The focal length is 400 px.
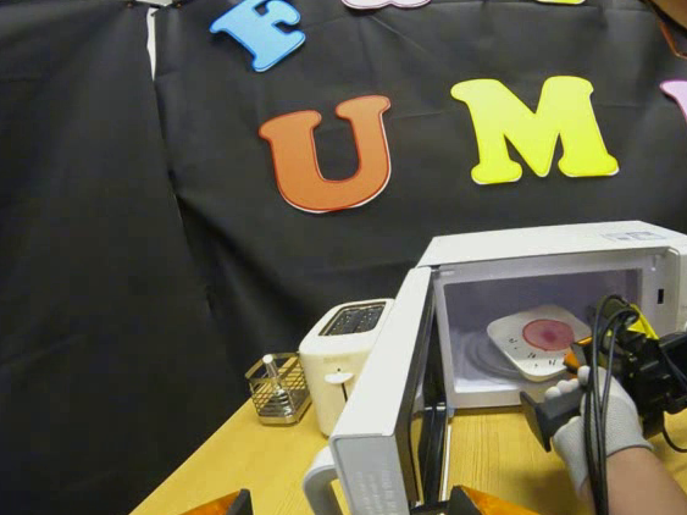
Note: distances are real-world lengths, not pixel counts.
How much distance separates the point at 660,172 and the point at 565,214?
291 mm

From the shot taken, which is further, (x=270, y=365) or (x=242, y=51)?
(x=242, y=51)

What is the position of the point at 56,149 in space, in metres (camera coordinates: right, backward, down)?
(-0.645, -0.686, -0.321)

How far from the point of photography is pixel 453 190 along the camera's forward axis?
83.4cm

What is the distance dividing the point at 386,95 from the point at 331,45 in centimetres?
21.8

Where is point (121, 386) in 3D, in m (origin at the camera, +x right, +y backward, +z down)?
(-0.525, -0.757, 0.311)

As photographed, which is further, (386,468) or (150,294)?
(150,294)

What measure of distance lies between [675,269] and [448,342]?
0.327 metres

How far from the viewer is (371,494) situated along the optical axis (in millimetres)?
165

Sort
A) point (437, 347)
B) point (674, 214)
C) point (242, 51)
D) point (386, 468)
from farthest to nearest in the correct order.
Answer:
point (242, 51) > point (674, 214) > point (437, 347) > point (386, 468)

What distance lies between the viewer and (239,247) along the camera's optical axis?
0.906 meters

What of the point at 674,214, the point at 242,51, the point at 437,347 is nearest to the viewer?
the point at 437,347

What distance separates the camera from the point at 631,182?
0.709m

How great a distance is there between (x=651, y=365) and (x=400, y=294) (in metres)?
0.241

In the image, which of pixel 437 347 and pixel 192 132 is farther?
pixel 192 132

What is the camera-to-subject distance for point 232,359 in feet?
3.176

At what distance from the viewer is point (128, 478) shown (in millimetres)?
713

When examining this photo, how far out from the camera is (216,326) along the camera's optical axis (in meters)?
0.939

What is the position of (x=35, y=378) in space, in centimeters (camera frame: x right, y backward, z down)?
(-68.2, -62.0, 25.3)

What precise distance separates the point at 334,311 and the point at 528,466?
16.10 inches

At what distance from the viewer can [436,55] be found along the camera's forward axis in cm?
80.0

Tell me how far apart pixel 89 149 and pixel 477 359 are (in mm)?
953

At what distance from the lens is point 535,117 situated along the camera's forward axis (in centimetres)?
76.5
